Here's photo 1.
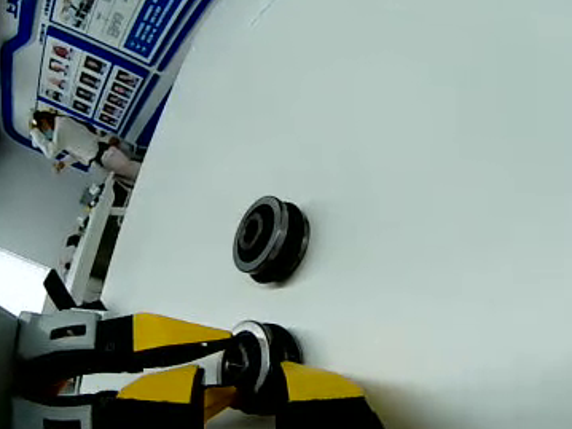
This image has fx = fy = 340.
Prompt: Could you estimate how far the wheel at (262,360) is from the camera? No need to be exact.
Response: approximately 13 cm

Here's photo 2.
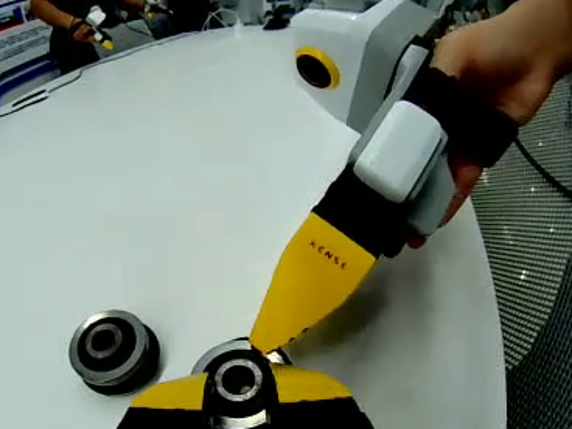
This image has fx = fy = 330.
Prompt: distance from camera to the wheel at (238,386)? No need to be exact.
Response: approximately 12 cm

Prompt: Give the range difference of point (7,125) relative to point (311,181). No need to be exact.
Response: approximately 26 cm

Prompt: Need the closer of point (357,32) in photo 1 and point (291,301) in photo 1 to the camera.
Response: point (291,301) in photo 1

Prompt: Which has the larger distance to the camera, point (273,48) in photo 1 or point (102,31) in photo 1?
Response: point (102,31) in photo 1

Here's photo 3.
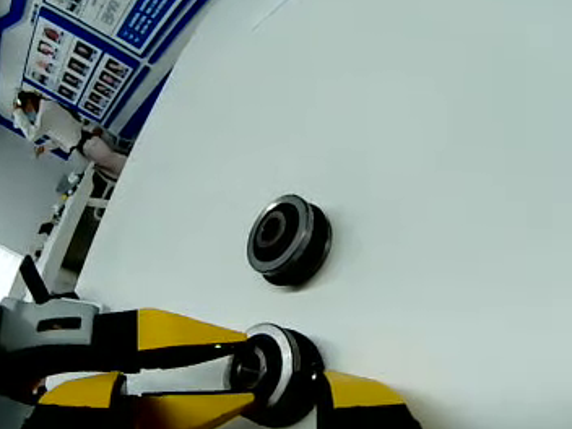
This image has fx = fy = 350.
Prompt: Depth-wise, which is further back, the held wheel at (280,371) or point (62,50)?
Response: point (62,50)

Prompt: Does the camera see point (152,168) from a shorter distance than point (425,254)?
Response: no

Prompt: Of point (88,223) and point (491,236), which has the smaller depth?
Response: point (491,236)

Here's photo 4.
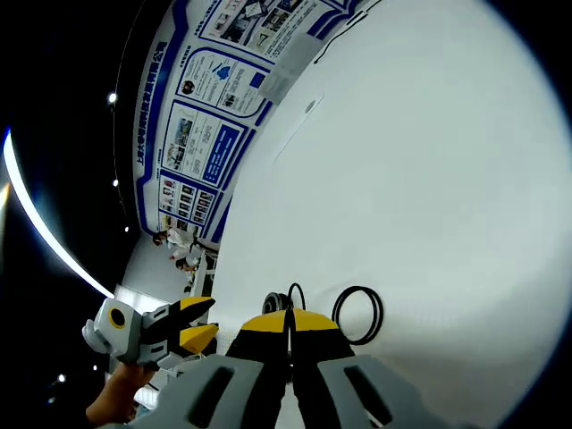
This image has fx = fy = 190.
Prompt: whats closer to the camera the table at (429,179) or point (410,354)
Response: point (410,354)

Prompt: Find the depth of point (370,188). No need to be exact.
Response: approximately 15 cm

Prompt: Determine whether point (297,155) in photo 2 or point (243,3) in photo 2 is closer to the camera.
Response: point (297,155) in photo 2

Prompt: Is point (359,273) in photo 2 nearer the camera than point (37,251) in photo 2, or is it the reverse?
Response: point (359,273) in photo 2

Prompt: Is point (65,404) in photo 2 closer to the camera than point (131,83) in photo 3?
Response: yes

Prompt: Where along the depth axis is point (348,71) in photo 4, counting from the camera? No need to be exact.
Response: approximately 28 cm

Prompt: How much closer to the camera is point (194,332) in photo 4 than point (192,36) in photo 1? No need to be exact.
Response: 211 cm

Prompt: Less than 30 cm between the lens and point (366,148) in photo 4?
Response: yes

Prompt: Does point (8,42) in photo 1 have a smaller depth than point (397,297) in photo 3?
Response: no

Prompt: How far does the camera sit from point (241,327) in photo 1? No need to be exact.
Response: approximately 15 cm

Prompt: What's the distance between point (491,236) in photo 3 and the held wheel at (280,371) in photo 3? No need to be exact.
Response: approximately 9 cm

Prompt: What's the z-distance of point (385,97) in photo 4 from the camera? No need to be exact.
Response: approximately 16 cm

